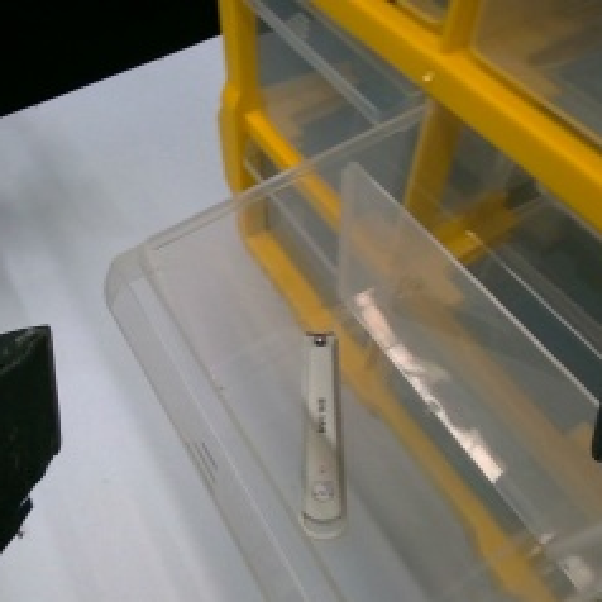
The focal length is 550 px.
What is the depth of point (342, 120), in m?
0.224
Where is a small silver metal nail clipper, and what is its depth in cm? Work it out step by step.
Position in the image: (319, 428)
Endpoints: (323, 332), (323, 537)
Apparent size = 537 - 332 = 205 px
Real size ≈ 6.8 cm
Distance from the camera = focal length × real size / apparent size = 550 × 6.8 / 205 = 18.2 cm
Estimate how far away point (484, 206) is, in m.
0.230
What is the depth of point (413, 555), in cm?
27.8
